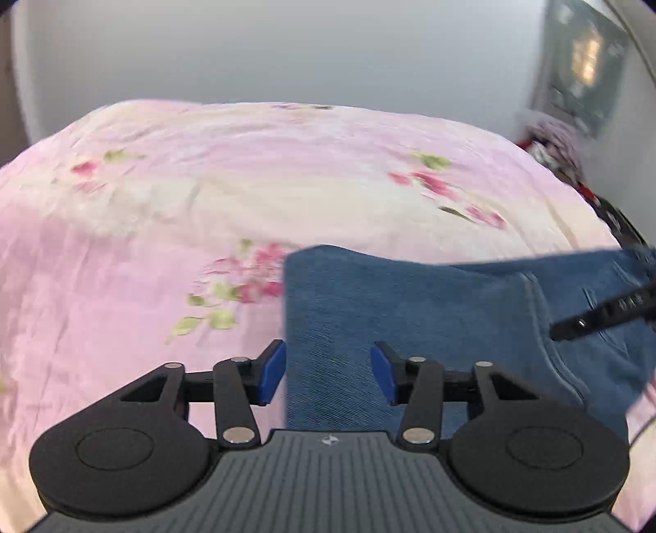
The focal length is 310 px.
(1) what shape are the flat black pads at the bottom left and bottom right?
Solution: round, like discs
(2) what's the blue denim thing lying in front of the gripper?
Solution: a folded pair of jeans
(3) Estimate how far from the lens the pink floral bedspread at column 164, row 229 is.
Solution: around 33.7cm
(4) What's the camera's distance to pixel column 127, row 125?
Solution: around 52.8cm
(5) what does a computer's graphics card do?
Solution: it processes and renders the images that get shown on the screen.
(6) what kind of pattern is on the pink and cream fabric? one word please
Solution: floral
